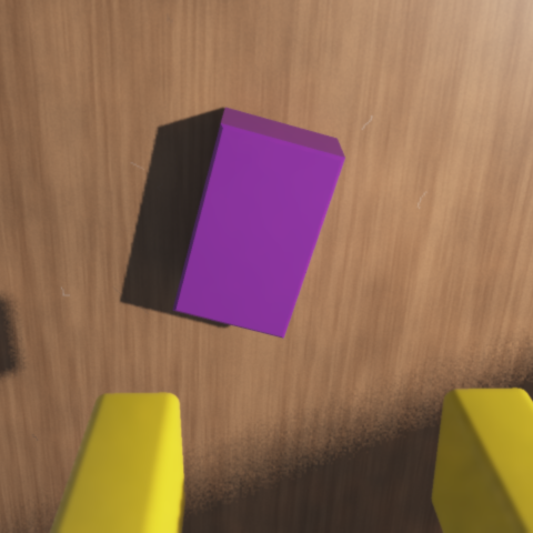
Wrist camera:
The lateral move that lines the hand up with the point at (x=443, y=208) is 6 centimetres to the right.
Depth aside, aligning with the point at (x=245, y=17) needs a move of 1 centimetre to the left and 6 centimetres up.
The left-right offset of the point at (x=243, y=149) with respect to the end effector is 1 centimetre to the left.
